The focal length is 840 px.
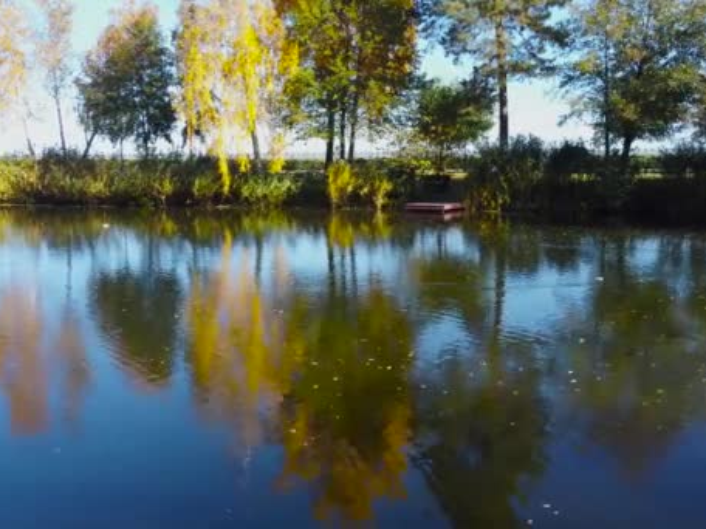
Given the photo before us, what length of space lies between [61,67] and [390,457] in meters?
34.6

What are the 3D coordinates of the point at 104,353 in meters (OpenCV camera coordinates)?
(-2.94, 1.05, 9.95)

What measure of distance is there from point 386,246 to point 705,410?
1281cm

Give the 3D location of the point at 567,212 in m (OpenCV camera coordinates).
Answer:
(7.30, -1.77, 28.54)

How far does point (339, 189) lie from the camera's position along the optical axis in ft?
103

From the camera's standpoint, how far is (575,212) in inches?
1120

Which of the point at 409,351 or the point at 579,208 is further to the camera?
the point at 579,208

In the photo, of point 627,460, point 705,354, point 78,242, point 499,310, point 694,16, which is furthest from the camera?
point 694,16

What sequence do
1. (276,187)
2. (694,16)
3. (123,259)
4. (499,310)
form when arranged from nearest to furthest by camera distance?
(499,310) → (123,259) → (694,16) → (276,187)

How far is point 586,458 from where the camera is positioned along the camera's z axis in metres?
6.66

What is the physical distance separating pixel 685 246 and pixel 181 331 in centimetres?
1341

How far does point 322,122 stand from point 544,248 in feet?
50.6

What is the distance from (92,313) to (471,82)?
20.3m

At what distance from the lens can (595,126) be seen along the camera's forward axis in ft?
93.3

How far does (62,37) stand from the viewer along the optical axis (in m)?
36.8

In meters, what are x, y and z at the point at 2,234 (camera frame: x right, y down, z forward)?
(-9.91, -0.85, 23.77)

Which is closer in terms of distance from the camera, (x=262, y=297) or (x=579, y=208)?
(x=262, y=297)

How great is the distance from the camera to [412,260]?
17618 millimetres

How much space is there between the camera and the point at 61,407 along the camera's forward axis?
8.02m

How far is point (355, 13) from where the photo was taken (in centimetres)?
3102

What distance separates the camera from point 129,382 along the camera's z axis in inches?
345

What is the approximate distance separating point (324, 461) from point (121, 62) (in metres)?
33.5

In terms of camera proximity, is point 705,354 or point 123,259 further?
point 123,259
